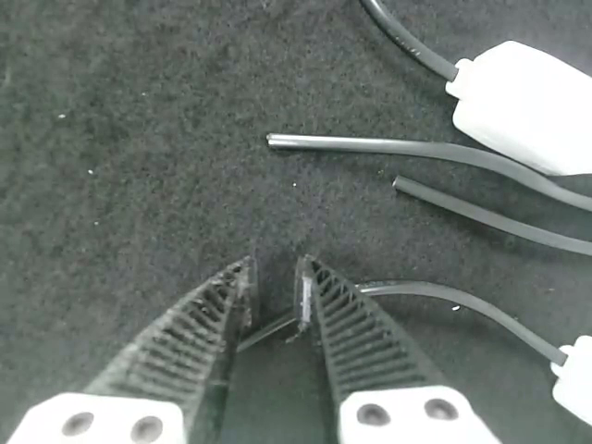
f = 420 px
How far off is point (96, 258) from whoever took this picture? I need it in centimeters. 14
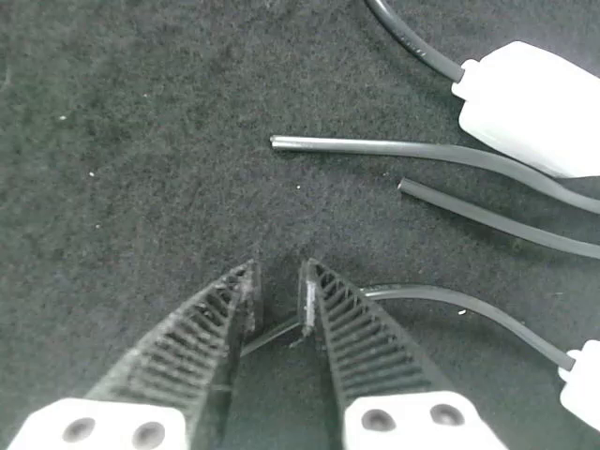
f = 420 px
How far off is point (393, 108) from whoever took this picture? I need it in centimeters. 16
